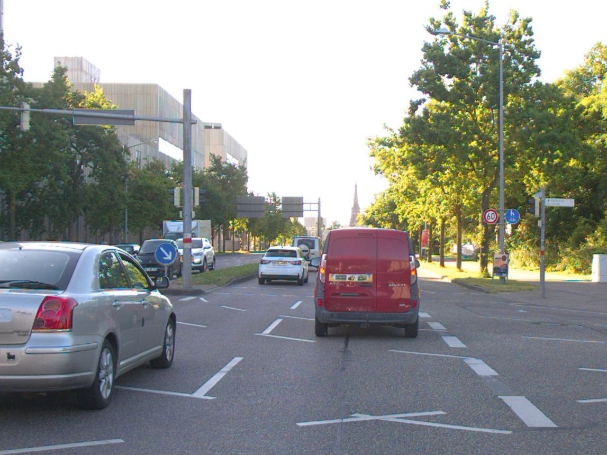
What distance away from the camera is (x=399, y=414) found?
743 cm

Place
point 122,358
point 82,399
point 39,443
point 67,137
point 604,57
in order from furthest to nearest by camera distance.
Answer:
1. point 604,57
2. point 67,137
3. point 122,358
4. point 82,399
5. point 39,443

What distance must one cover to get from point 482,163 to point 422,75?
539 cm

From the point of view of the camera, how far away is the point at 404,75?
41.6 meters

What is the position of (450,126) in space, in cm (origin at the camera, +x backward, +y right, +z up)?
(-3734, 647, 427)

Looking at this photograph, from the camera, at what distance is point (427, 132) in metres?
38.7

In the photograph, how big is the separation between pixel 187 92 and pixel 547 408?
72.9 feet

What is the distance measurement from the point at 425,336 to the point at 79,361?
8074 mm

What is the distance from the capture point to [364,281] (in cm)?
1339

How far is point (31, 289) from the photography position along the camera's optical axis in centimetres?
688

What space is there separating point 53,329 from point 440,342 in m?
7.73

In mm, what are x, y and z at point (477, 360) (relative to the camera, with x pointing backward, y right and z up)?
(-11089, 2292, -1669)

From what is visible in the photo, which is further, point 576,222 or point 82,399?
point 576,222

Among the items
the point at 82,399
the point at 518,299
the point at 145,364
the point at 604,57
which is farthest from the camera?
the point at 604,57

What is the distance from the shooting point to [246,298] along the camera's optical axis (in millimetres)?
23659

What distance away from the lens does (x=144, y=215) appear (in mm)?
78799

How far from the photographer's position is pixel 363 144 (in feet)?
159

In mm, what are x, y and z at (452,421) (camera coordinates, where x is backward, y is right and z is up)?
(-7180, 1268, -1577)

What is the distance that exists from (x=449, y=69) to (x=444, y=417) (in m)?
32.5

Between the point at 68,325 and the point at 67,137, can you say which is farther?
the point at 67,137

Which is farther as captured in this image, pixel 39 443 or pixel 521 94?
pixel 521 94

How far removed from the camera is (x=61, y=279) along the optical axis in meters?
7.15

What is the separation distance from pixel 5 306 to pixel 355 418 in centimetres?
296
